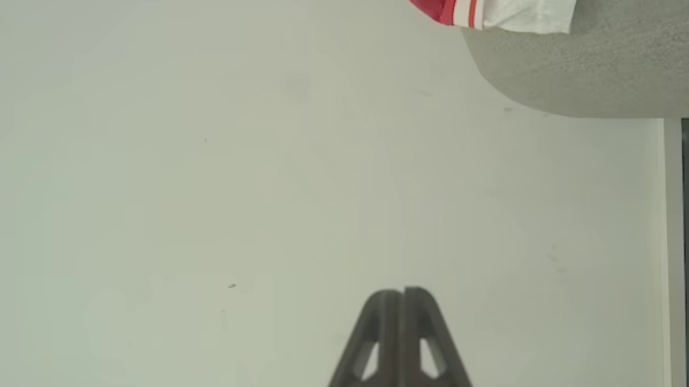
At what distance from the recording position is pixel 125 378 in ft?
2.220

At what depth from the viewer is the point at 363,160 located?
2.160 feet

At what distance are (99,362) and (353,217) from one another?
34.0 centimetres

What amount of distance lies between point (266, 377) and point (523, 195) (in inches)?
14.90

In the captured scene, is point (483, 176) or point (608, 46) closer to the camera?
point (608, 46)

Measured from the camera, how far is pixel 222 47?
65.0 centimetres

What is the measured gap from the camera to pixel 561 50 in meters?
0.327

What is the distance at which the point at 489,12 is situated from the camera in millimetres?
304

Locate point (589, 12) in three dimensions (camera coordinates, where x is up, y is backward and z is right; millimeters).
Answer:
(88, -279, 119)

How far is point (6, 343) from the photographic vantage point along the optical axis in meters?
0.675

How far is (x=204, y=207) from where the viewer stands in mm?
662

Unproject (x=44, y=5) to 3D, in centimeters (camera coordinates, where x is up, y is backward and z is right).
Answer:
(18.5, -64.8, -29.8)

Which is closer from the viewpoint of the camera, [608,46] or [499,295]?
[608,46]

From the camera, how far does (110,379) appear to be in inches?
26.65

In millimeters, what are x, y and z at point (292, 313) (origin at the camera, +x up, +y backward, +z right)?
(-142, -671, -61)

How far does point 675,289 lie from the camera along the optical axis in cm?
66.9

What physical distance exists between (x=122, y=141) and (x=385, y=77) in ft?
0.951

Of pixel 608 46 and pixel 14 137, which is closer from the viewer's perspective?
pixel 608 46

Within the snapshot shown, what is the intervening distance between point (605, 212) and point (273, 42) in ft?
1.406

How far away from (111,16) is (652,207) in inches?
25.27

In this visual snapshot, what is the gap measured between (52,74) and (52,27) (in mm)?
46
